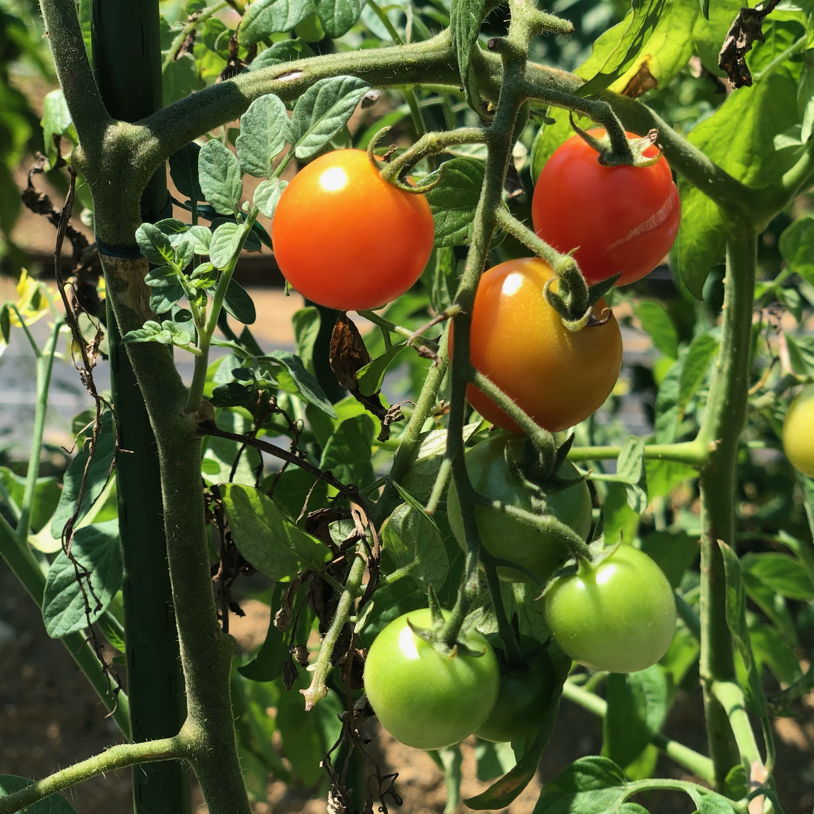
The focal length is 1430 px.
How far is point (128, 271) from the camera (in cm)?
30.8
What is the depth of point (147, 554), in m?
0.35
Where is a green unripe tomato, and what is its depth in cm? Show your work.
Location: (519, 496)
Edges: (465, 453), (564, 561)
Size in pixels = sqrt((564 - 465)^2 + (561 - 453)^2) = 147 px
Real size ≈ 3.0 cm
Depth = focal length * real size / size in pixels = 1430 * 3.0 / 147 = 29.2 cm
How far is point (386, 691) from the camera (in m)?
0.29
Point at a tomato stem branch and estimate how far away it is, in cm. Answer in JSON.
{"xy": [72, 778], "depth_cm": 31.8}
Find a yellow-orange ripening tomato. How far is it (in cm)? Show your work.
Location: (538, 350)
Edges: (482, 275), (590, 415)
Size in pixels = sqrt((590 - 482)^2 + (415 - 275)^2) = 177 px
Real size ≈ 3.5 cm
Depth = focal length * real size / size in pixels = 1430 * 3.5 / 177 = 28.3 cm
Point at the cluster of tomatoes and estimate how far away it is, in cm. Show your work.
Location: (557, 390)
Edges: (537, 722), (547, 164)
Size in pixels = sqrt((547 - 537)^2 + (722 - 164)^2) = 558 px
Real size ≈ 11.3 cm
Depth = focal length * real size / size in pixels = 1430 * 11.3 / 558 = 29.0 cm
